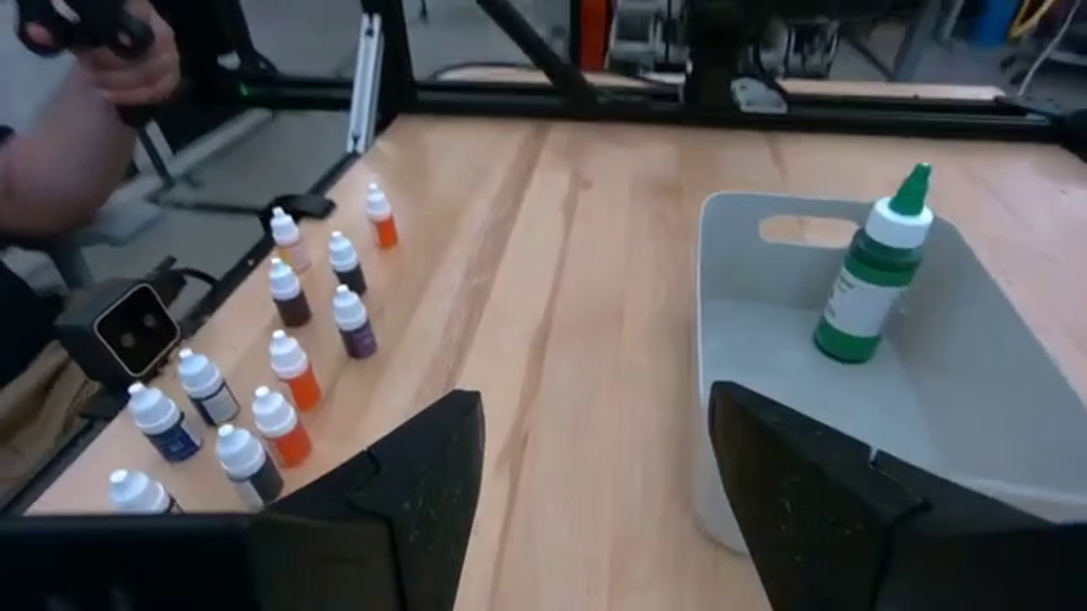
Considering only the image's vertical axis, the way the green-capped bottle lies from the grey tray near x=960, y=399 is up.
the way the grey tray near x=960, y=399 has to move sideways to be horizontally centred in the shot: left.
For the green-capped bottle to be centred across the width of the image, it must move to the left.
